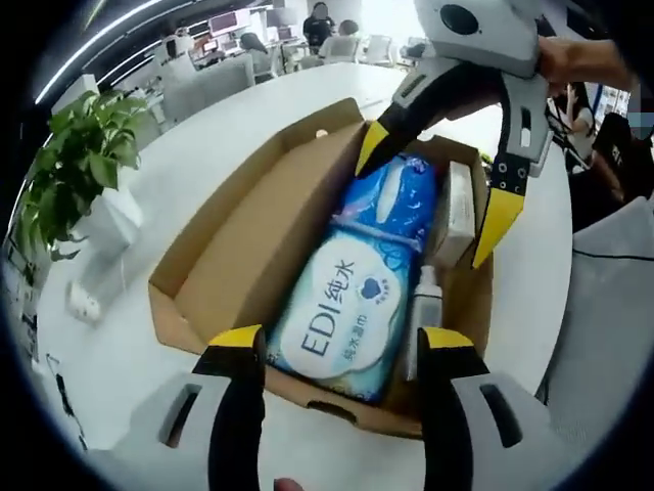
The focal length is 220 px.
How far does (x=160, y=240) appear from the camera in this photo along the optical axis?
27.3 centimetres

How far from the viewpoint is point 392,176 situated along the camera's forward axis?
0.23 meters

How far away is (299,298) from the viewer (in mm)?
156

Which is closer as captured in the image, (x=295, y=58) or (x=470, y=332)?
(x=470, y=332)

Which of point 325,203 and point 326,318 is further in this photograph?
point 325,203

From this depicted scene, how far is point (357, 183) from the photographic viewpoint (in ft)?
0.73

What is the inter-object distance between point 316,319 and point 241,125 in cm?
53.4

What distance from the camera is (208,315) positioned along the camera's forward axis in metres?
0.13

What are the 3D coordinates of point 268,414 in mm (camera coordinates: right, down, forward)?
(-65, 168, 147)

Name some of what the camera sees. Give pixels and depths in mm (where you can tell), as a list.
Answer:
- potted plant [82, 174]
- open cardboard shoe box [255, 246]: 163 mm
- white carton [457, 210]: 187 mm
- blue soft pack [393, 199]: 210 mm
- small silver bottle [422, 307]: 172 mm
- small white cup [77, 302]

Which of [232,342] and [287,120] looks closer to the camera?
[232,342]

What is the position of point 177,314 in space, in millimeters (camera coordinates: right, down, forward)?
(-143, 69, 147)

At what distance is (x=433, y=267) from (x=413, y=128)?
13.3 centimetres

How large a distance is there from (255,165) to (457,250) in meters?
0.27

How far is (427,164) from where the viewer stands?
0.800ft

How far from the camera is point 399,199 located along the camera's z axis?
21.0 cm

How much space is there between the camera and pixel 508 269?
21.1 centimetres

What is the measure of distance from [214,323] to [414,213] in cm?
19.9
